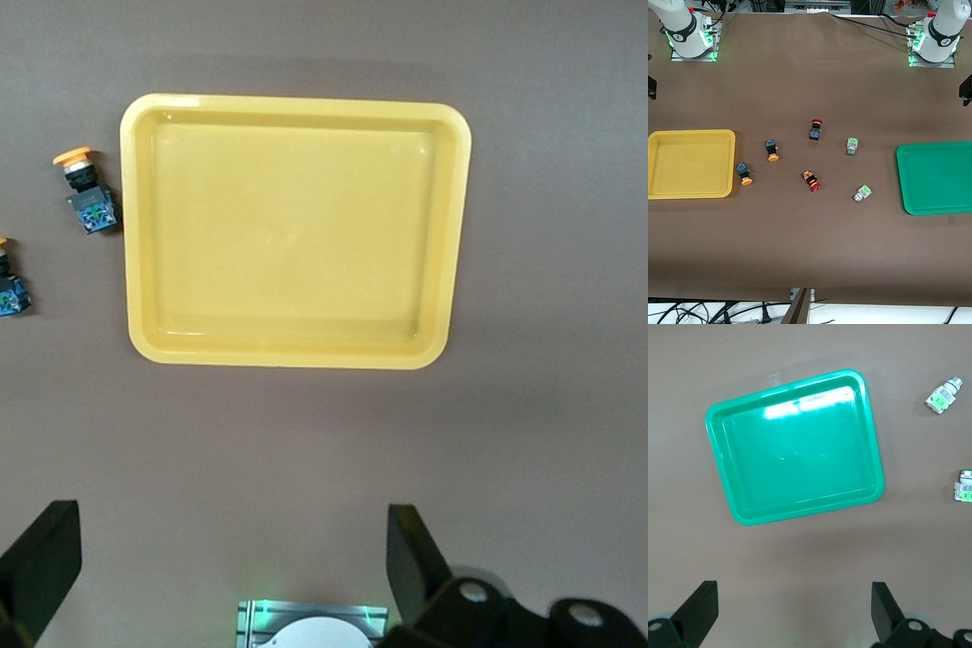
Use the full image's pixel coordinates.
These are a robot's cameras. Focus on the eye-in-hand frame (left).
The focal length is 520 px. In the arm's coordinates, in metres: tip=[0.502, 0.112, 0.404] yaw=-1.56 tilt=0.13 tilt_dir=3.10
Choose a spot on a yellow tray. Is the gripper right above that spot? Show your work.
Yellow tray: at (291, 229)
Where the gripper would land: (262, 289)
Gap right in the image ≈ 0.032 m
Gap up in the image ≈ 0.062 m
Image right, in the arm's axes = (cos(yaw), sin(yaw)) = (cos(-1.56), sin(-1.56)) = (0.011, -1.000)
Image up, in the arm's axes = (-sin(yaw), cos(yaw)) = (1.000, 0.011)
Move = gap right × image right + gap up × image up = 0.032 × (0.011, -1.000) + 0.062 × (1.000, 0.011) = (0.062, -0.031) m
Goal = tip + move = (0.502, 0.112) + (0.062, -0.031) = (0.564, 0.081) m
Length of the move = √(0.062² + (-0.031)²) = 0.069 m
Lined up (within 0.02 m)? 0.069 ≥ 0.02, so no
